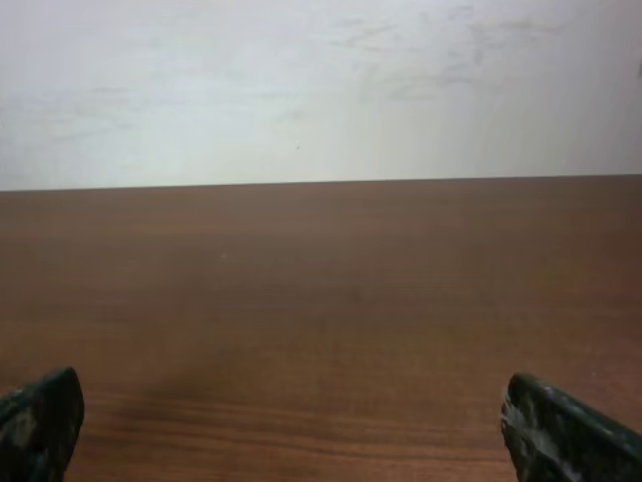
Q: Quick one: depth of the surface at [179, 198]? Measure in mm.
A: Somewhere near 609 mm.
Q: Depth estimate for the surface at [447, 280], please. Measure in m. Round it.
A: 0.42 m from the camera.
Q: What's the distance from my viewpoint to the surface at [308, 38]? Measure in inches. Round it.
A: Its depth is about 21 in.
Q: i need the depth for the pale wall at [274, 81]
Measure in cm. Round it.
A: Roughly 56 cm from the viewpoint.
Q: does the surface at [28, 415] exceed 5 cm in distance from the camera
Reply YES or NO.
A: YES
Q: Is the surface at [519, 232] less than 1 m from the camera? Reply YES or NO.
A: YES
